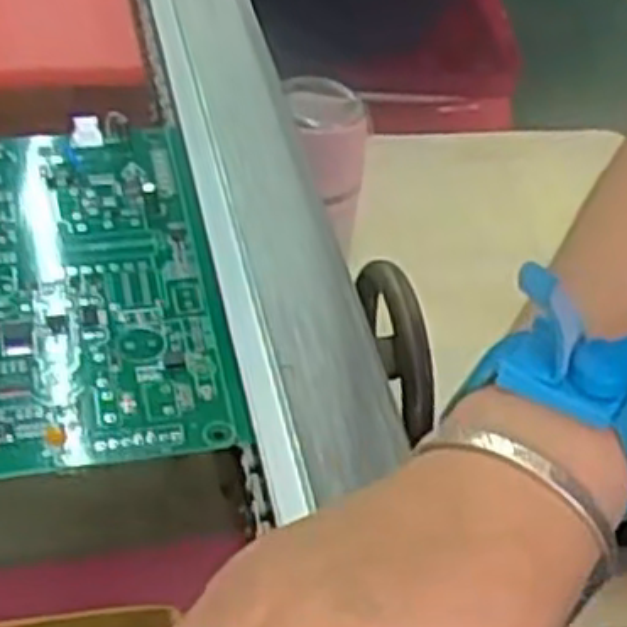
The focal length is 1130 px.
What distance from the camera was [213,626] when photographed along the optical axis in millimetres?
248

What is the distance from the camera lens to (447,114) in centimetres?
110.3

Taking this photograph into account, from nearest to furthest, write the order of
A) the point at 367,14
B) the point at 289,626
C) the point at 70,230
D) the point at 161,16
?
the point at 289,626, the point at 70,230, the point at 161,16, the point at 367,14

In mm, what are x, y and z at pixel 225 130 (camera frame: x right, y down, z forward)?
(-36, -74, 469)

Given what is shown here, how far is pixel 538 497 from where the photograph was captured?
0.27m

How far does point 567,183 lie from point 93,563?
20.91 inches

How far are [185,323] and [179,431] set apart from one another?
50 millimetres

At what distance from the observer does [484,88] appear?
1099 mm

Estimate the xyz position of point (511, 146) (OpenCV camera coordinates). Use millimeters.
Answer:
(153, -129, 875)

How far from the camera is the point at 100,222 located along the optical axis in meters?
0.44

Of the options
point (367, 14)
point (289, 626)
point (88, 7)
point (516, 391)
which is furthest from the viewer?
point (367, 14)

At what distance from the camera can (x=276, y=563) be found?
0.825ft

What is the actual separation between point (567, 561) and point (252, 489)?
128 millimetres

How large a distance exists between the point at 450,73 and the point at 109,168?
672mm

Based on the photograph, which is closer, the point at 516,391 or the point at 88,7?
the point at 516,391

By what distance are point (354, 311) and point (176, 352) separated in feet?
0.21

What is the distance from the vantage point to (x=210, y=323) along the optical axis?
0.41 meters

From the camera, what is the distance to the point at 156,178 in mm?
465

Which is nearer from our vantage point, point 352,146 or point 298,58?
point 352,146

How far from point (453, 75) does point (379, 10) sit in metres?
0.10

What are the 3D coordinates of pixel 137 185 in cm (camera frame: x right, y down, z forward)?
(-7.0, -5.1, 45.9)

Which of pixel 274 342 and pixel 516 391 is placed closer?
pixel 516 391

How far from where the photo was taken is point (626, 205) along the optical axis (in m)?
0.34
